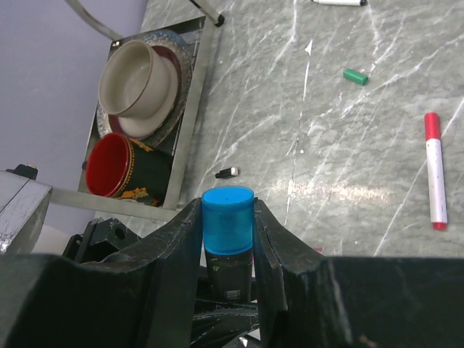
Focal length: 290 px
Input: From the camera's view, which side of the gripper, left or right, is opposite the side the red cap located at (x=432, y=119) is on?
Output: left
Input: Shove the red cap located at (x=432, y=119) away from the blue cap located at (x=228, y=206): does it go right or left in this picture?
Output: right
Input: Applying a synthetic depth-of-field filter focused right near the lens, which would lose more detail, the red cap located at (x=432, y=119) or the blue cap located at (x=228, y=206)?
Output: the red cap
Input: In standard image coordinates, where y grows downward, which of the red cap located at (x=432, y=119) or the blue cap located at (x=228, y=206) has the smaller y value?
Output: the red cap
